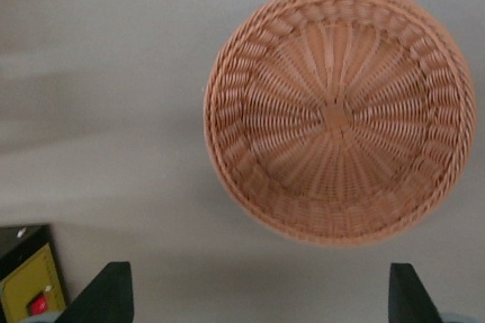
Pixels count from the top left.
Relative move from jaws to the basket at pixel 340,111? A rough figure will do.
right: 7 centimeters, up: 1 centimeter, forward: 35 centimeters
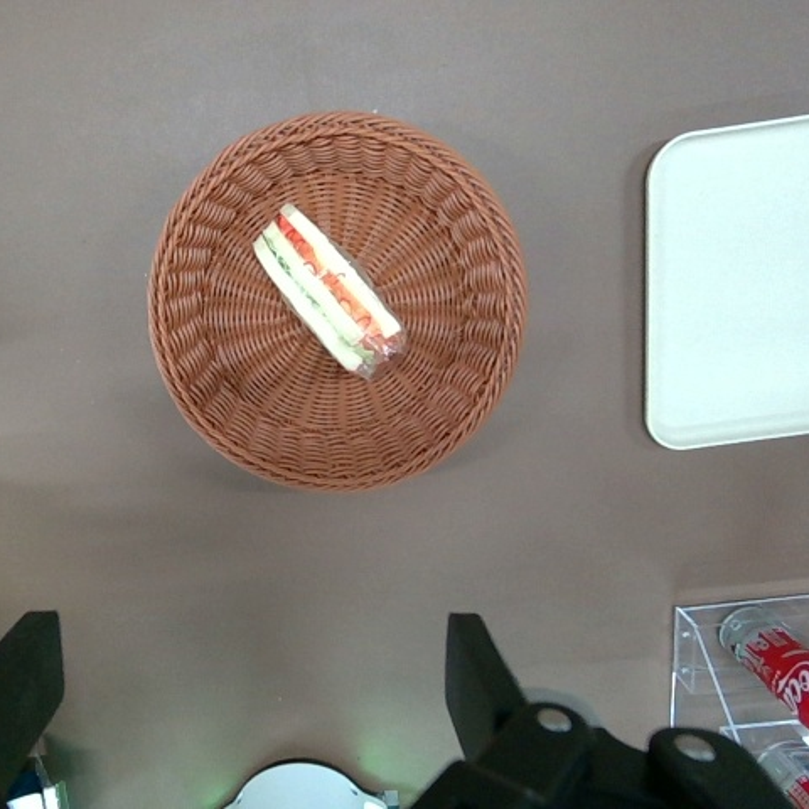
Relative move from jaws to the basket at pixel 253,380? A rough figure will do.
left: 3 centimeters, up: 1 centimeter, forward: 41 centimeters
